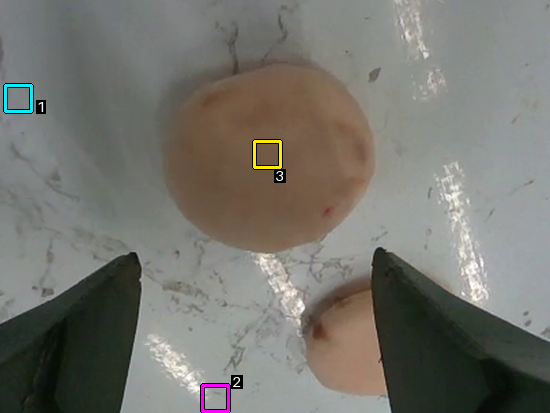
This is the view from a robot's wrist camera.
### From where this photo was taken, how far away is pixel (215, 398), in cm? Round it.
roughly 23 centimeters

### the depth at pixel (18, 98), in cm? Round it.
roughly 14 centimeters

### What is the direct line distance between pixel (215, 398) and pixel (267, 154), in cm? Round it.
roughly 13 centimeters

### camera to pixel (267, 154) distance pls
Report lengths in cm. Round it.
roughly 14 centimeters

